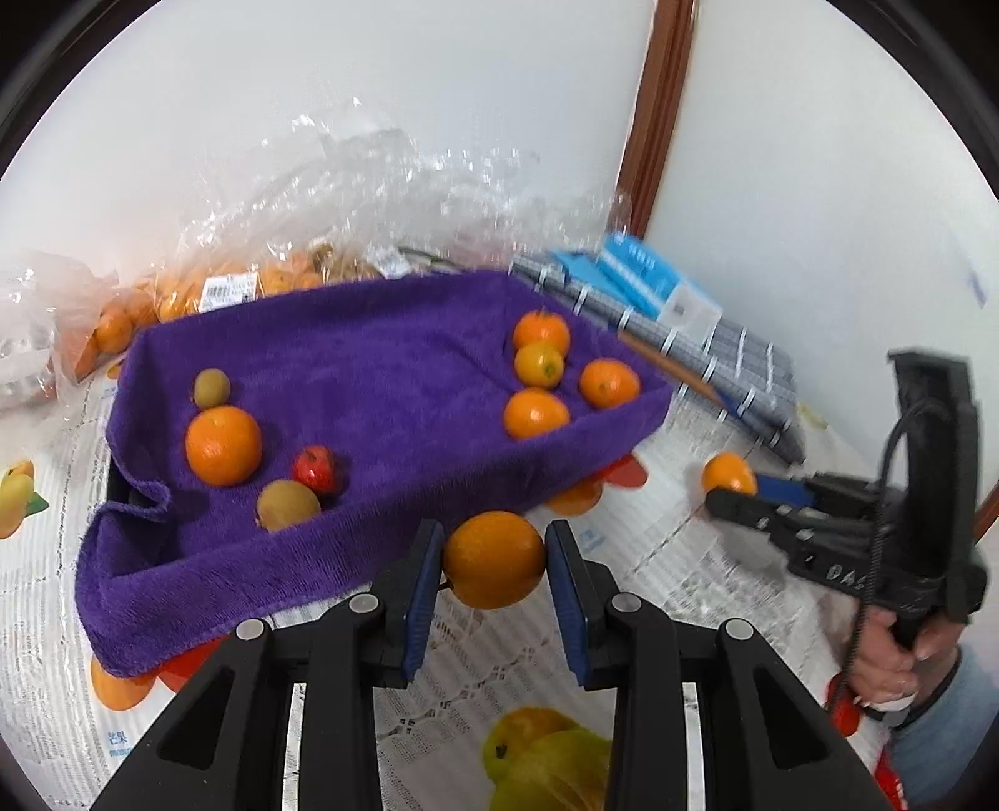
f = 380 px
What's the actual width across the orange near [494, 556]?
3.0 centimetres
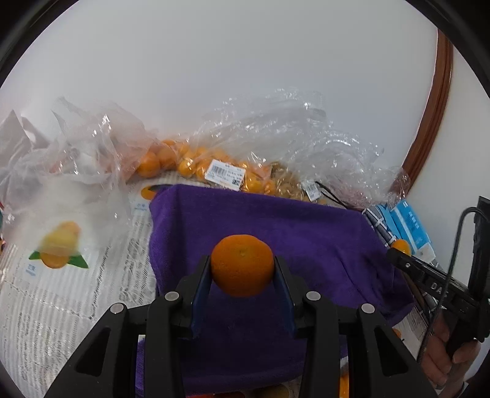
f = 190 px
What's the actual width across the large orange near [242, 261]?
3.7 centimetres
